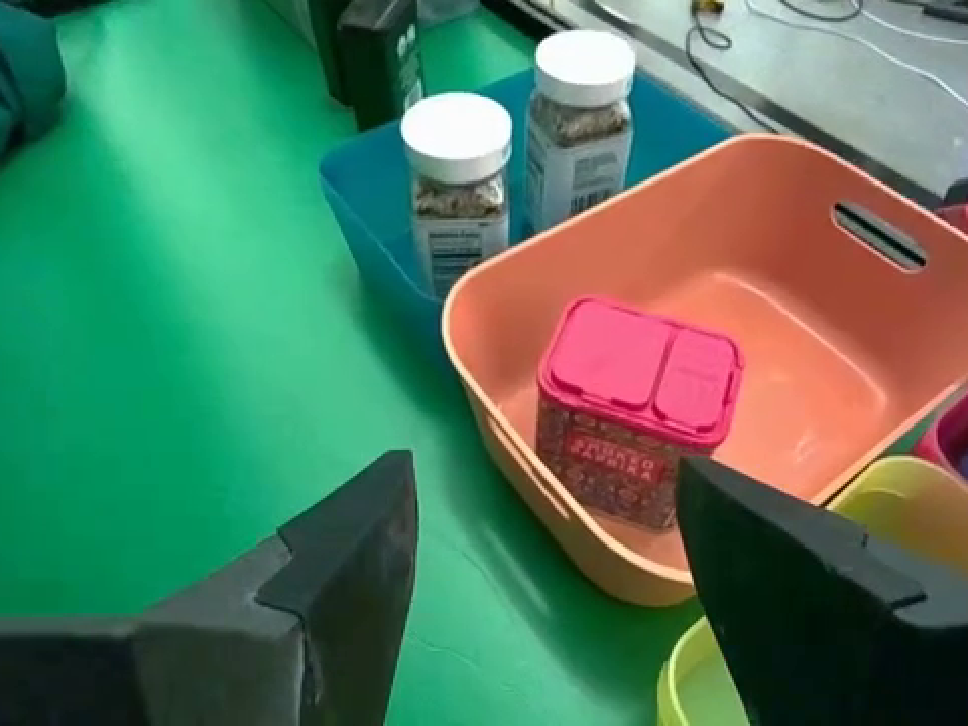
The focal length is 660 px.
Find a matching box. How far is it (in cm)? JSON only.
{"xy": [640, 412], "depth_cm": 21.7}
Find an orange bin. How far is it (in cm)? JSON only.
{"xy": [886, 303], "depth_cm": 30.1}
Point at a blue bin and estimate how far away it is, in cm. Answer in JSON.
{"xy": [366, 192], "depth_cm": 34.9}
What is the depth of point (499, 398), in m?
0.31
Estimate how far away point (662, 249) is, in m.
0.32
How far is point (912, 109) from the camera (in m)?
1.92
